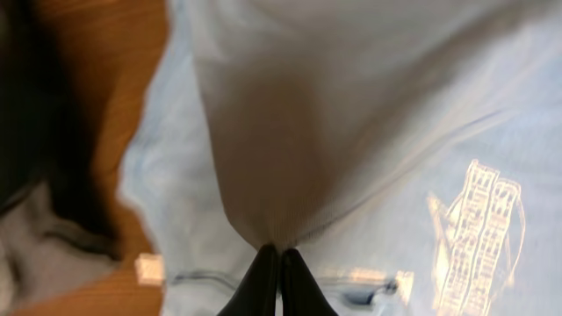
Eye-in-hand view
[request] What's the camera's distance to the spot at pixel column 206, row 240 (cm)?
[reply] 23.4 centimeters
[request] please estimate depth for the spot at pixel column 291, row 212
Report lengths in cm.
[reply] 21.3 centimeters
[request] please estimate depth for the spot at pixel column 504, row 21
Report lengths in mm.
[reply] 154 millimeters
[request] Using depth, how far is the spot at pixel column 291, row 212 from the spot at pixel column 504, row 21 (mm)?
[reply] 173 millimeters
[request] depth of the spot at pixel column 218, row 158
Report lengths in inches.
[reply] 8.2 inches
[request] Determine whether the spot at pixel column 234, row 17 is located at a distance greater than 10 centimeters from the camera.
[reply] yes
